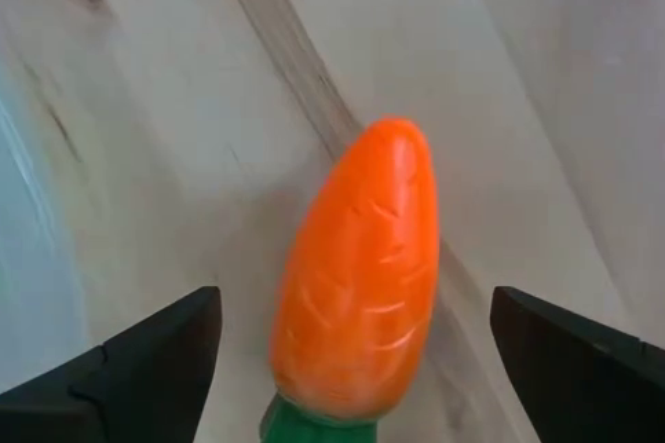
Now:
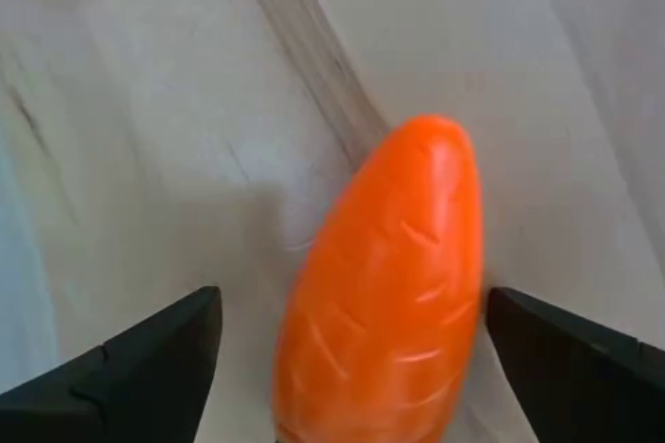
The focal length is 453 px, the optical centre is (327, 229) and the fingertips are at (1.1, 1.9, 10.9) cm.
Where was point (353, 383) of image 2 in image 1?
[334, 331]
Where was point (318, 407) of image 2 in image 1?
[307, 353]
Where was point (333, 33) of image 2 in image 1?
[317, 54]
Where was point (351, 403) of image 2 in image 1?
[334, 348]
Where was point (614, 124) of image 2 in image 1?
[550, 128]
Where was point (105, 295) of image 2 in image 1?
[129, 282]
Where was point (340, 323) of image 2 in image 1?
[322, 284]
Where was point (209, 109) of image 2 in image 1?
[217, 122]
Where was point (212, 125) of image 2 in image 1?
[220, 136]
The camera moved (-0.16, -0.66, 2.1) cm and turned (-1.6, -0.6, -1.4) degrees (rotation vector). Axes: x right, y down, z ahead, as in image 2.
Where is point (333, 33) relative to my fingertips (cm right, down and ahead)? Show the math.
Match in image 1: (317, 54)
Lens distortion: small
Corrected for the turn = (317, 54) rotated by (1.6, 0.6, 1.4) degrees = (326, 39)
Shift in x = 326 − 333 = -7 px, too small to triangulate
Depth by eye ≈ 10.0 cm
Right of the camera = (x − centre x) × depth ÷ focal length = (333 − 327) × 10.0 ÷ 453 = 0.1 cm
Down from the camera = (y − centre y) × depth ÷ focal length = (33 − 229) × 10.0 ÷ 453 = -4.3 cm
From the fingertips = (right, down, depth) − fingertips = (0.1, -4.3, 10.0) − (1.1, 1.9, 10.9) = (-1.0, -6.2, -0.9) cm
Would the fingertips close on that exact spot? no
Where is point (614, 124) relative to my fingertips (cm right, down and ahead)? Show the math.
Match in image 1: (550, 128)
Lens distortion: small
Corrected for the turn = (550, 128) rotated by (1.6, 0.6, 1.4) degrees = (560, 120)
Shift in x = 560 − 614 = -54 px
Pixels from centre = 560 − 327 = 233 px
Depth = (focal length × move right − pixels from centre × move ahead) ÷ shift = (453 × (-0.16) − 233 × 2.1) ÷ (-54) = (-72.48 − 489.3) ÷ (-54) = -561.78 ÷ (-54) = 10.4 cm
Right of the camera = (x − centre x) × depth ÷ focal length = (614 − 327) × 10.4 ÷ 453 = 6.6 cm
Down from the camera = (y − centre y) × depth ÷ focal length = (124 − 229) × 10.4 ÷ 453 = -2.4 cm
From the fingertips = (right, down, depth) − fingertips = (6.6, -2.4, 10.4) − (1.1, 1.9, 10.9) = (5.5, -4.3, -0.5) cm
Would the fingertips close on that exact spot? no
